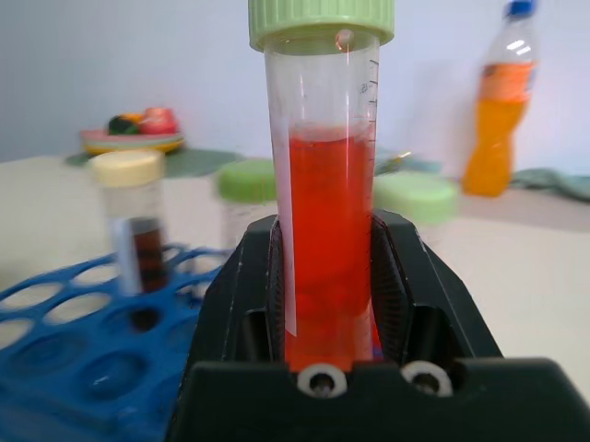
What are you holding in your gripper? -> A clear tube of red liquid
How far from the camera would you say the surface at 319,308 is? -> 93 millimetres
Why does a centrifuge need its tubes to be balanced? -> An uneven load makes the spinning rotor wobble, which can damage the machine.
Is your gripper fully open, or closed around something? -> Closed around something
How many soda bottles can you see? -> One
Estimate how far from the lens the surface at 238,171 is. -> 200 millimetres
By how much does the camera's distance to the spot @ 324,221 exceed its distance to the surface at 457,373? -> 26 millimetres
